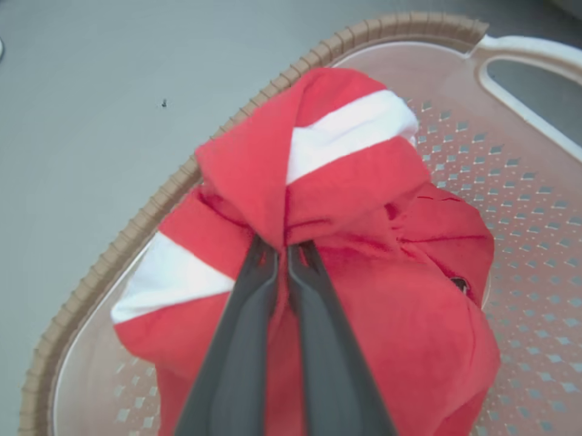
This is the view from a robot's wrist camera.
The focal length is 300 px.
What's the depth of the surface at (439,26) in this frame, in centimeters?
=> 13.8 cm
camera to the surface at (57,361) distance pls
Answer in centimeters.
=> 13.5 cm
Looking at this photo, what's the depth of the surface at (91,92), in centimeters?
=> 31.5 cm
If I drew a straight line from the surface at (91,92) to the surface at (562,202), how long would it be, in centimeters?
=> 42.6 cm
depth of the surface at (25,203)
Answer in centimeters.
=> 30.0 cm
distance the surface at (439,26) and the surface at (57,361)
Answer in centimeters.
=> 24.2 cm
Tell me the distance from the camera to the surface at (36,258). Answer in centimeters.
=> 29.1 cm
